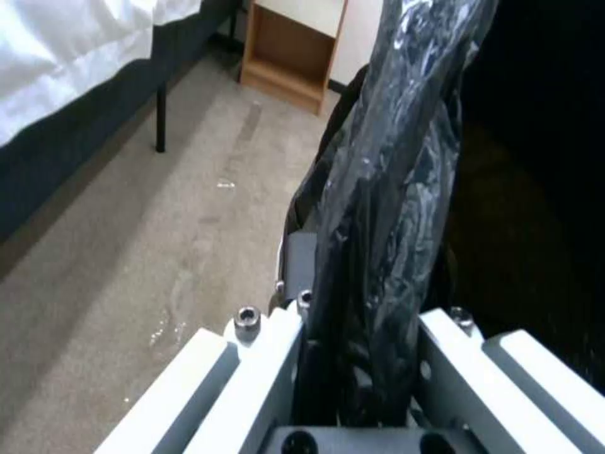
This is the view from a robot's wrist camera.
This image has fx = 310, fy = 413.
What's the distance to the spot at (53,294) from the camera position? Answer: 56.5 centimetres.
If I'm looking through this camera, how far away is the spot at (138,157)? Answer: 88.4 centimetres.
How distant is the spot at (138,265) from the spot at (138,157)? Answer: 32.7 centimetres.
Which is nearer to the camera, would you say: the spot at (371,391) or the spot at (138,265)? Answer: The spot at (371,391).
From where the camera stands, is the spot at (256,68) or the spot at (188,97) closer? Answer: The spot at (188,97).
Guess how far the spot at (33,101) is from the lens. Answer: 31.7 centimetres.
